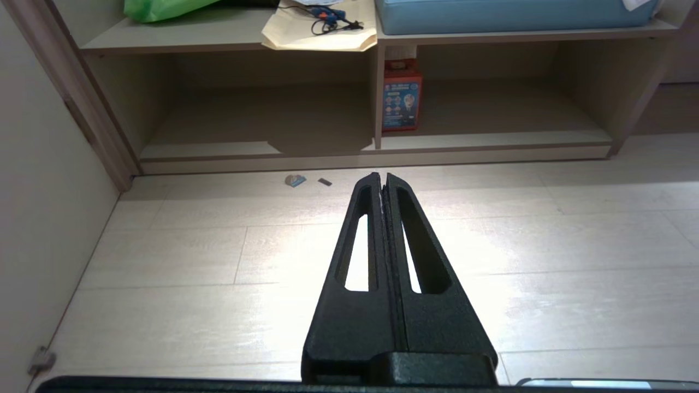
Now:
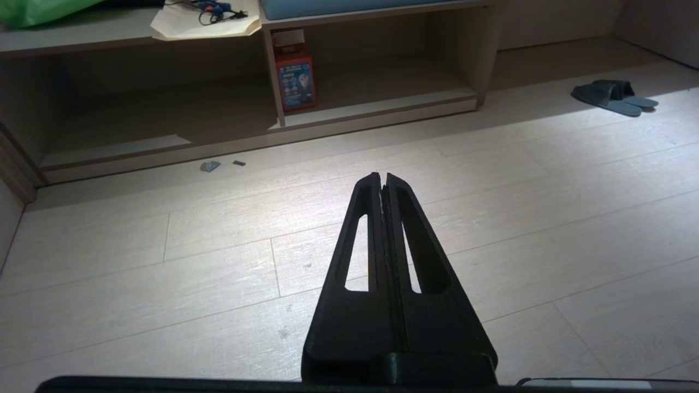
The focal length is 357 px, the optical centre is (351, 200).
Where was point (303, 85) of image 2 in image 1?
[407, 106]
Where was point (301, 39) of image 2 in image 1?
[413, 54]
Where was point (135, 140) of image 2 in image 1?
[227, 142]
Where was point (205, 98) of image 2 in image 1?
[301, 105]
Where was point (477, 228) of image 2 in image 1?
[601, 321]
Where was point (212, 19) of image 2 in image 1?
[324, 29]
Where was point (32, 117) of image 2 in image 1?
[139, 108]
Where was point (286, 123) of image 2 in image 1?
[382, 145]
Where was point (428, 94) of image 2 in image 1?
[550, 132]
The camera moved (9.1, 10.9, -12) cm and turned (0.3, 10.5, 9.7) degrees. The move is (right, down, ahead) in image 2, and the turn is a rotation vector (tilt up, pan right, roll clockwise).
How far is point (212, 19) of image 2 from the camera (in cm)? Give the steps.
Match in image 1: (324, 29)
Lens distortion: small
Corrected for the turn = (324, 29) rotated by (-0.3, -10.5, -9.7) degrees = (227, 38)
Disparity in y = 38 - 19 = 19 px
Pixels from centre = 38 - 200 = -162 px
Depth = (focal length · move down - pixels from centre · move ahead) / disparity = (357 · 10.9 - (-162) · (-12)) / 19 = (3891.3 - 1944) / 19 = 1947.3 / 19 = 102.5 cm
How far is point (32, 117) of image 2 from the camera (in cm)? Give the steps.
Match in image 1: (139, 108)
Lens distortion: small
Corrected for the turn = (139, 108) rotated by (-0.3, -10.5, -9.7) degrees = (24, 145)
Disparity in y = 145 - 117 = 28 px
Pixels from centre = 145 - 200 = -55 px
Depth = (focal length · move down - pixels from centre · move ahead) / disparity = (357 · 10.9 - (-55) · (-12)) / 28 = (3891.3 - 660) / 28 = 3231.3 / 28 = 115.4 cm
